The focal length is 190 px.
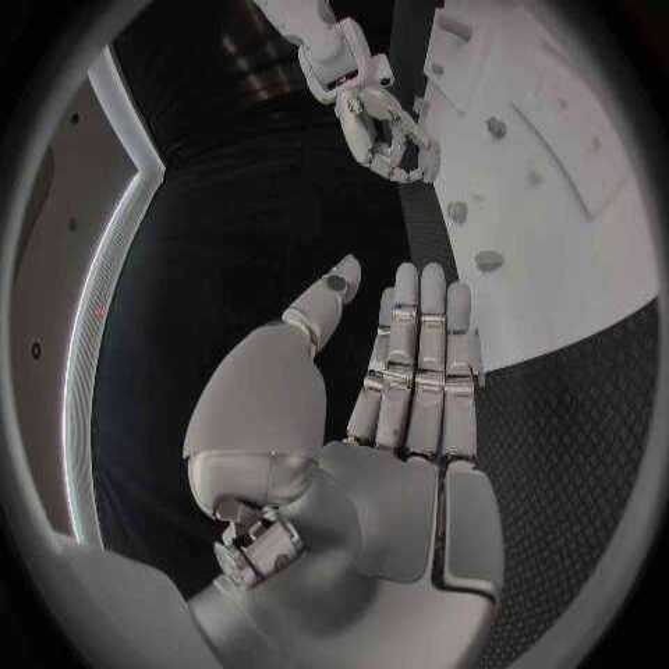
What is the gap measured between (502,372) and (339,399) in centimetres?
46.2

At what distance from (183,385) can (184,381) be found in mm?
14

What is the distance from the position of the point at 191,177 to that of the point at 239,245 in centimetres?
70.2

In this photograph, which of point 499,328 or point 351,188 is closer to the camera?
point 499,328

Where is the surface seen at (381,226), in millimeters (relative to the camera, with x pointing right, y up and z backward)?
(174, 359, -719)

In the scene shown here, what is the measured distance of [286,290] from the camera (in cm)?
65.0

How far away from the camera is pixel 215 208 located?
2.489 ft

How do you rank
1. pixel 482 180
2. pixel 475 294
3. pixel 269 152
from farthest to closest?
pixel 269 152 > pixel 475 294 > pixel 482 180

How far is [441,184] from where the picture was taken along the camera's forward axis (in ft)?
0.77

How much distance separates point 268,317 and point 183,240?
63.9 cm

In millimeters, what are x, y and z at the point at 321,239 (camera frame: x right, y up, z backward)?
(-69, 301, -701)

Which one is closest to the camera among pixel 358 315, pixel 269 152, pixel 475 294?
pixel 475 294

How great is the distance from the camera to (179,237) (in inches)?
28.24

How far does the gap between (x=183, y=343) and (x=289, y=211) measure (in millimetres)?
620

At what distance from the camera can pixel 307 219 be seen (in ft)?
2.39

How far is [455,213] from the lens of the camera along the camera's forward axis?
0.610 feet

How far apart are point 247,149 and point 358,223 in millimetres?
860

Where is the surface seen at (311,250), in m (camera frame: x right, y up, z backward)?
(-0.104, 0.260, -0.689)

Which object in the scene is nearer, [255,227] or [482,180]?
[482,180]

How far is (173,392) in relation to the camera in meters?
0.53

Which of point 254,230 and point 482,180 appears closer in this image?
point 482,180

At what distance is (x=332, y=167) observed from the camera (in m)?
0.83

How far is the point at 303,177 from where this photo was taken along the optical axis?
0.80m
